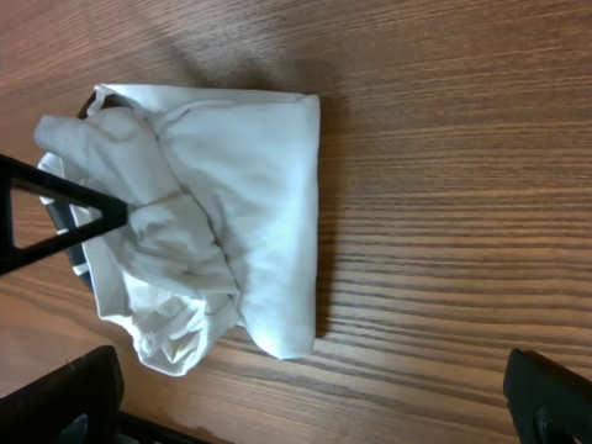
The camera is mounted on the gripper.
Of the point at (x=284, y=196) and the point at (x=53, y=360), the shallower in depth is the point at (x=284, y=196).
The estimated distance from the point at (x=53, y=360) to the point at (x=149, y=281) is 36.1 cm.
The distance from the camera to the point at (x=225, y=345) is 33.8 cm.
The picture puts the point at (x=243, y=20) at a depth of 25.2 cm.
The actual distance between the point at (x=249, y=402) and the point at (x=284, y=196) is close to 20.2 cm.
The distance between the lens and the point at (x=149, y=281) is 24.9 cm.
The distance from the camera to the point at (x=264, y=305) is 25.6 cm.
